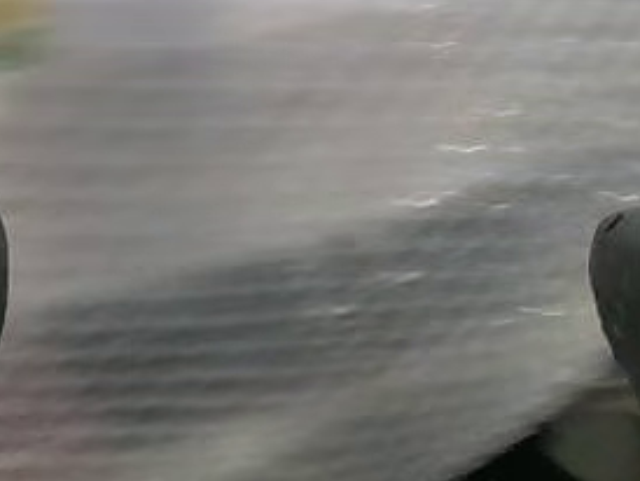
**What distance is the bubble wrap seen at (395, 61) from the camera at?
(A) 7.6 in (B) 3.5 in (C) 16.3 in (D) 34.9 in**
(A) 7.6 in

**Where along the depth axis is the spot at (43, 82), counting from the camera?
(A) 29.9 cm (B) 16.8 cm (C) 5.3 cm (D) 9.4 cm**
(B) 16.8 cm

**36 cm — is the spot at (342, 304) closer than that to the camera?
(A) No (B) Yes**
(B) Yes

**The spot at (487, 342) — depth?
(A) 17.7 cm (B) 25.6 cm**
(B) 25.6 cm

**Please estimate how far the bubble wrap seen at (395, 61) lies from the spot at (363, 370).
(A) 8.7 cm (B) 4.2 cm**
(A) 8.7 cm

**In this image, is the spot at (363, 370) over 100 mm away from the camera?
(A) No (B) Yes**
(B) Yes

